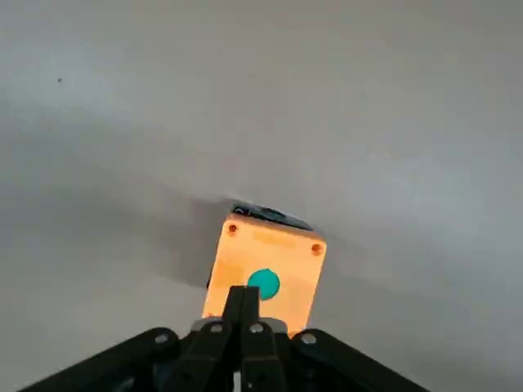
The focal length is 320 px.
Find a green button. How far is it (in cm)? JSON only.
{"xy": [265, 279], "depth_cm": 21.0}
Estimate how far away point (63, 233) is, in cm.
27.8
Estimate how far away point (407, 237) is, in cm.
29.1
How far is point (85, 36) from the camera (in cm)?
26.2
